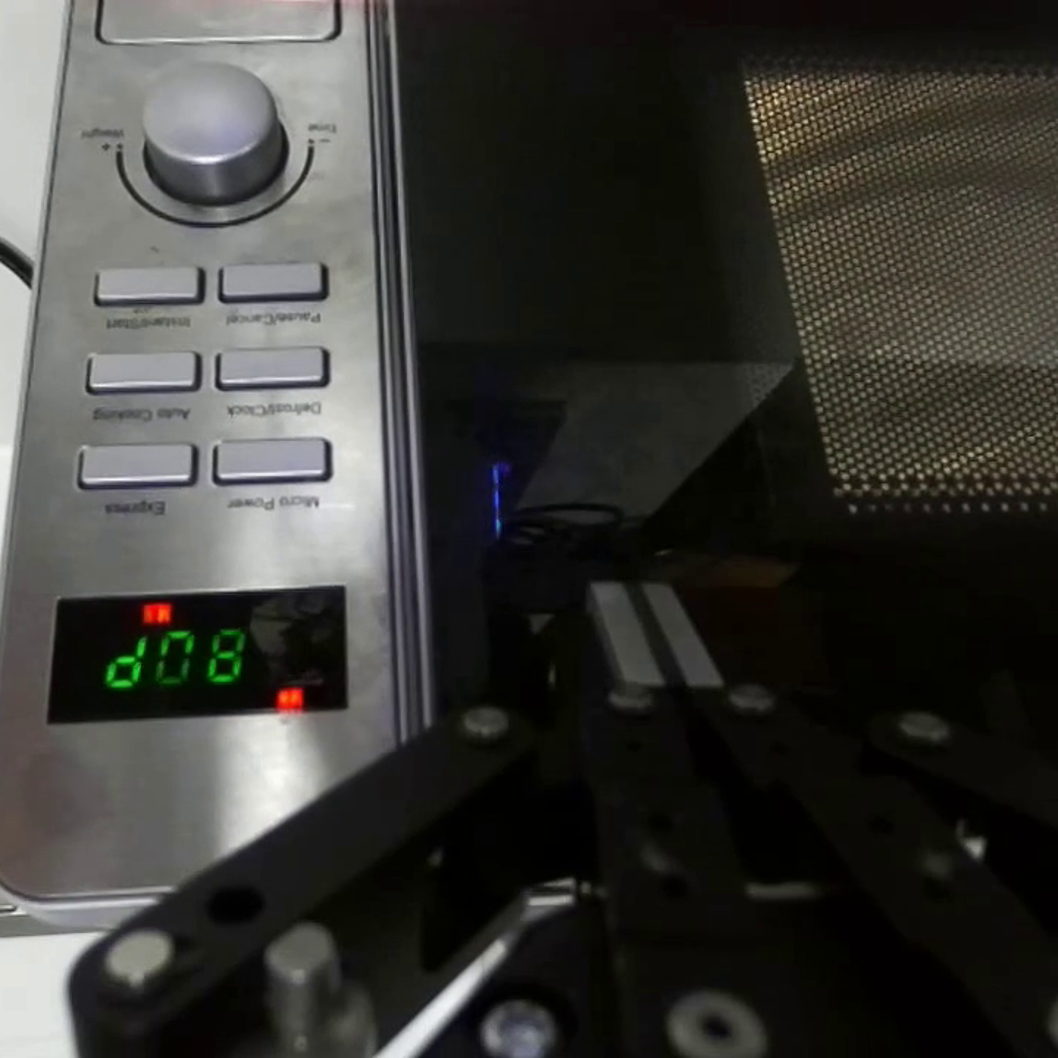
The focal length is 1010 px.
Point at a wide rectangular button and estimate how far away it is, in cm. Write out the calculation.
Location: (250, 369)
Edge pixels: (217, 370), (326, 366)
Apparent size = √((326 - 217)² + (370 - 366)²) = 109 px
Real size ≈ 2.3 cm
Depth = focal length × real size / apparent size = 1010 × 2.3 / 109 = 21.3 cm
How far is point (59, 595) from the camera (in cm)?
19.2
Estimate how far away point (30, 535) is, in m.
0.196
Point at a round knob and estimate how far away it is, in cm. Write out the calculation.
Location: (210, 115)
Edge pixels: (214, 63), (214, 204)
Apparent size = 204 - 63 = 141 px
Real size ≈ 3.4 cm
Depth = focal length × real size / apparent size = 1010 × 3.4 / 141 = 24.4 cm
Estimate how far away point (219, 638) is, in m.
0.190
